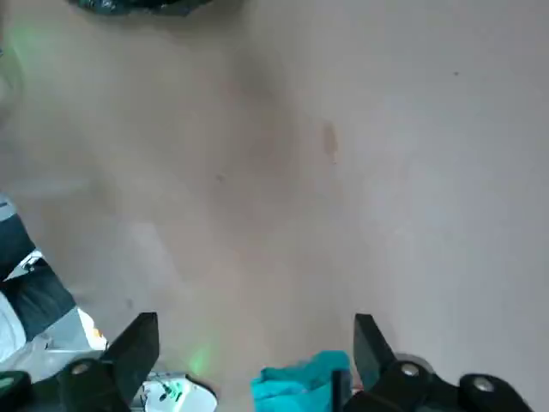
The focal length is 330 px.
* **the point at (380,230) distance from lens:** 0.593m.
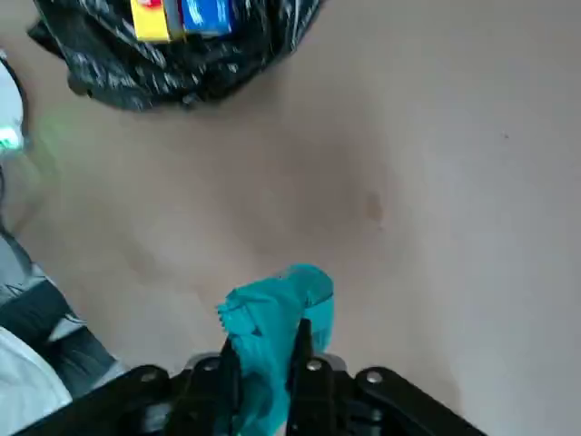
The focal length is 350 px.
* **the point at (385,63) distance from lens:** 0.426m.
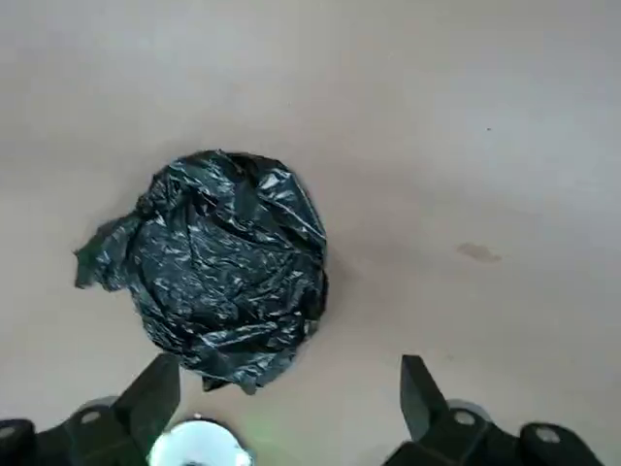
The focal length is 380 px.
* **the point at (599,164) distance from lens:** 0.569m.
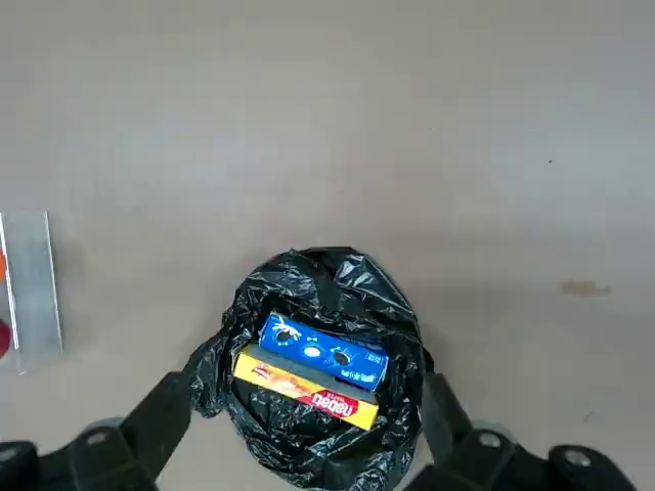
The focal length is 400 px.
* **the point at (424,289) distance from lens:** 0.595m.
